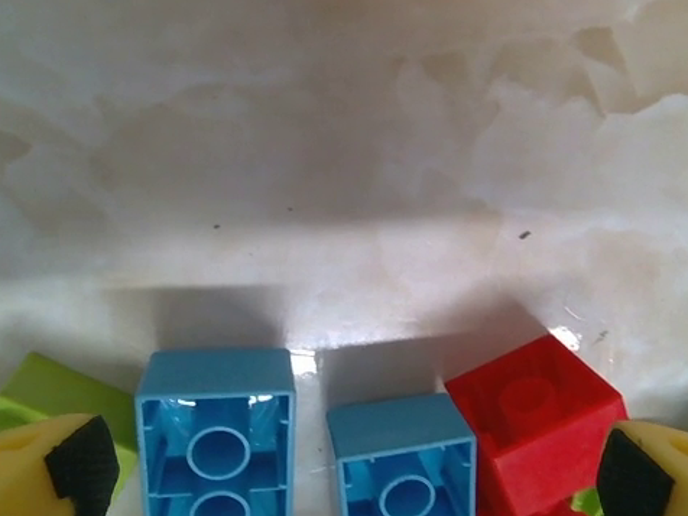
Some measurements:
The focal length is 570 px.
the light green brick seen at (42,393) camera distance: 12.2 centimeters
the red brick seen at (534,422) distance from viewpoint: 12.5 centimeters
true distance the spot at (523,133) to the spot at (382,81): 3.6 centimeters
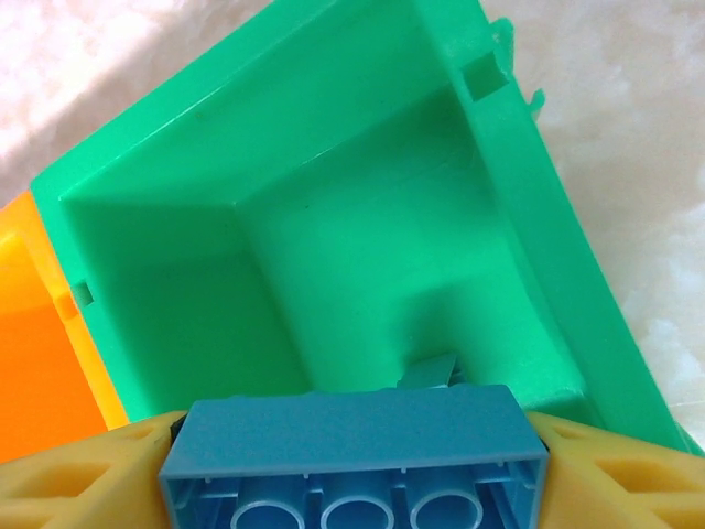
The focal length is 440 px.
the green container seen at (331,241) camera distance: 17.2 centimeters
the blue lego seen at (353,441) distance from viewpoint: 6.9 centimeters
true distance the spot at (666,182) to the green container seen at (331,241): 11.4 centimeters
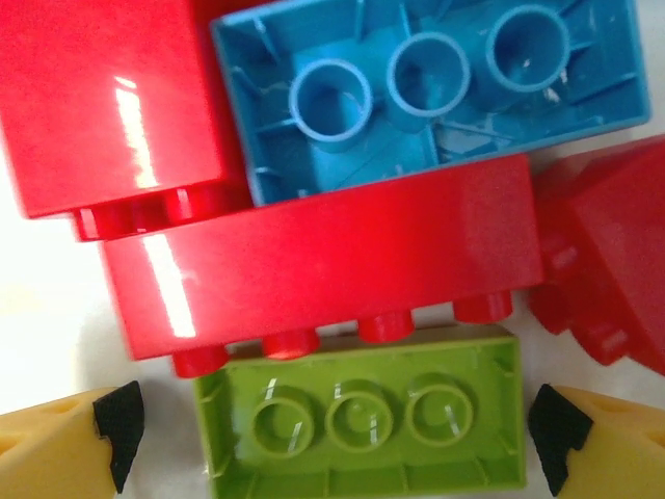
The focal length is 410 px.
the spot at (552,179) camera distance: 7.2 centimeters
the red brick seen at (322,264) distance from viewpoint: 6.0 centimeters
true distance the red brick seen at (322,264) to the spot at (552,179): 4.5 centimeters
